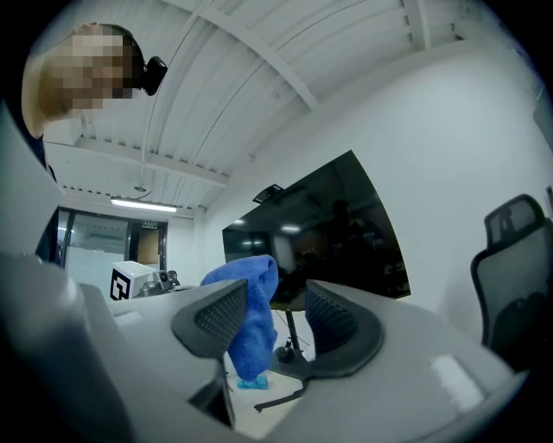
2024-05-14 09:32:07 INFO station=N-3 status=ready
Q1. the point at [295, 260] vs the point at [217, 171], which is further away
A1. point at [217, 171]

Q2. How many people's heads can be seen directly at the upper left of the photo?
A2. One head.

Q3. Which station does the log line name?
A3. The log line names station N-3.

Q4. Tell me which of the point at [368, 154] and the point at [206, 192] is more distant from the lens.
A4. point at [206, 192]

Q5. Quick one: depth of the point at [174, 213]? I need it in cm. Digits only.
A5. 269.3

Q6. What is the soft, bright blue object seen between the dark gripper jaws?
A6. It is a blue cloth.

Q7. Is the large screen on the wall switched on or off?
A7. The screen looks switched off, showing only dark reflections.

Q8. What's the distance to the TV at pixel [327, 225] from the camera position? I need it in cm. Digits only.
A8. 62.8

